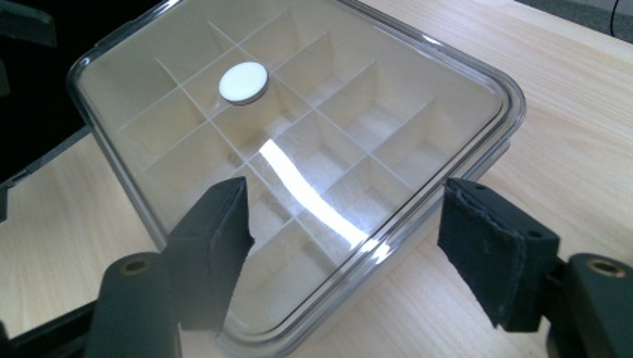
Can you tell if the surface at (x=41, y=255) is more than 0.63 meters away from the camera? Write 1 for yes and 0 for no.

0

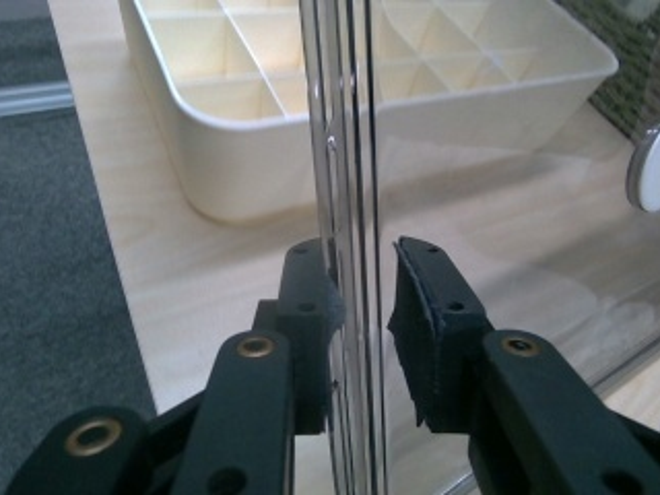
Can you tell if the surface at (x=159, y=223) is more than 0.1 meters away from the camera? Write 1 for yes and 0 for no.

1

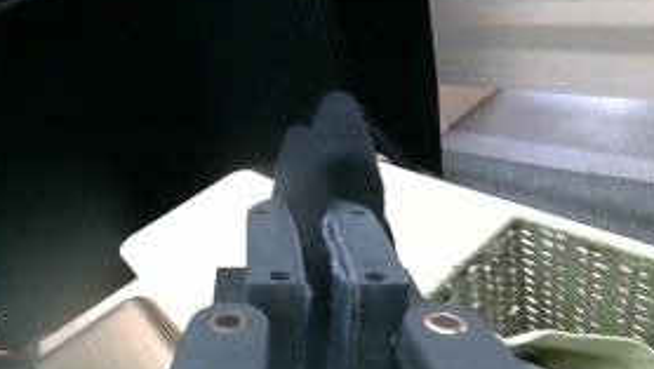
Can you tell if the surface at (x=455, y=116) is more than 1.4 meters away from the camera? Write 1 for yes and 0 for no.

1

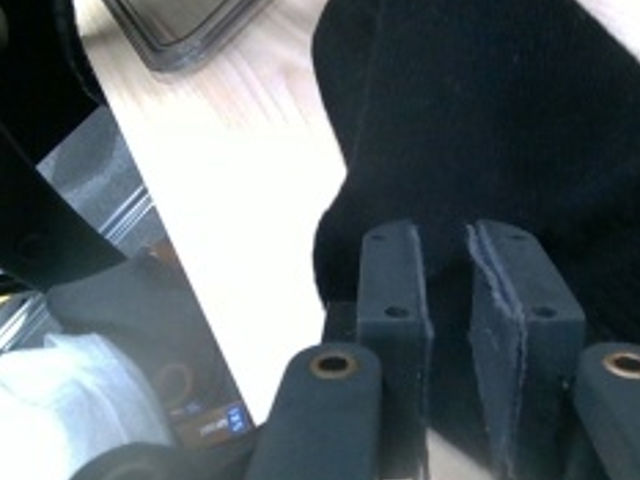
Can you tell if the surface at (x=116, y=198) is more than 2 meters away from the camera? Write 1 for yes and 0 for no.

0

